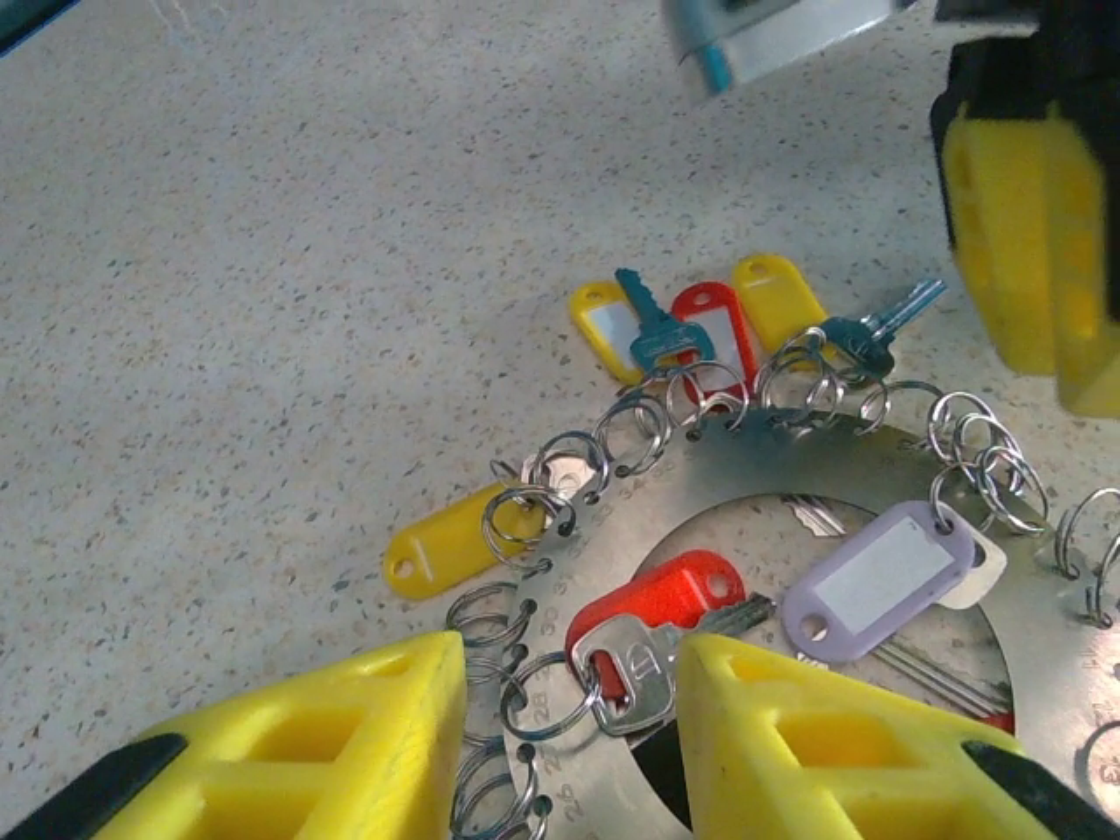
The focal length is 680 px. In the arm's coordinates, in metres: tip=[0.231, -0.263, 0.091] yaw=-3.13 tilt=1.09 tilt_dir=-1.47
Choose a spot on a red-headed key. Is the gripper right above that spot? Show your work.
Red-headed key: pixel (674, 604)
Where the gripper would land: (626, 759)
Gap right in the image ≈ 0.014 m
Gap up in the image ≈ 0.035 m
Image right, in the arm's axes = (cos(yaw), sin(yaw)) = (cos(-3.13), sin(-3.13)) = (-1.000, -0.012)
Image up, in the arm's axes = (-sin(yaw), cos(yaw)) = (0.012, -1.000)
Move = gap right · image right + gap up · image up = 0.014 · (-1.000, -0.012) + 0.035 · (0.012, -1.000) = (-0.014, -0.035) m
Target = tip + move = (0.231, -0.263) + (-0.014, -0.035) = (0.217, -0.298) m
Length of the move = √((-0.014)² + (-0.035)²) = 0.038 m
Lined up (within 0.02 m)? 0.038 ≥ 0.02, so no
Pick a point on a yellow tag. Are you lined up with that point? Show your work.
Yellow tag: pixel (438, 546)
Where the gripper would land: (626, 759)
Gap right in the image ≈ -0.049 m
Gap up in the image ≈ 0.054 m
Image right, in the arm's axes = (cos(yaw), sin(yaw)) = (cos(-3.13), sin(-3.13)) = (-1.000, -0.012)
Image up, in the arm's axes = (-sin(yaw), cos(yaw)) = (0.012, -1.000)
Move = gap right · image right + gap up · image up = -0.049 · (-1.000, -0.012) + 0.054 · (0.012, -1.000) = (0.050, -0.053) m
Target = tip + move = (0.231, -0.263) + (0.050, -0.053) = (0.281, -0.316) m
Length of the move = √(0.050² + (-0.053)²) = 0.073 m
Lined up (within 0.02 m)? 0.073 ≥ 0.02, so no
